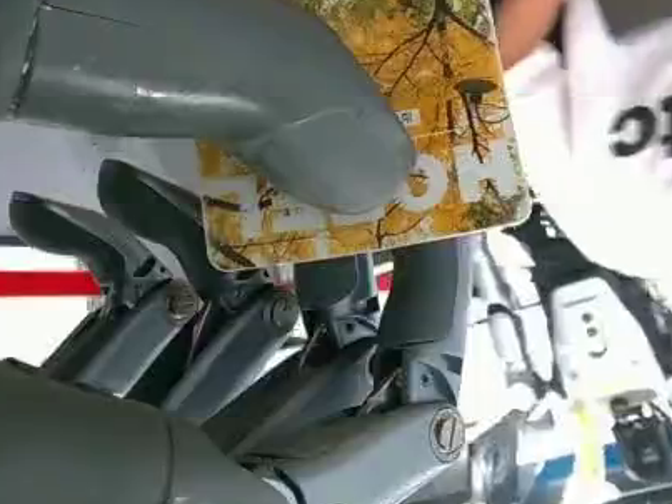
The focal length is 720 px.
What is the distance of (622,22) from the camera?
312mm

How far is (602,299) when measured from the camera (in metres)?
2.066

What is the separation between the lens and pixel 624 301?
2.055m

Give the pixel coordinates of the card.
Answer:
(354, 42)

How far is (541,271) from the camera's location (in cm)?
222.7

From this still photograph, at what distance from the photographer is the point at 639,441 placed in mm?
2127
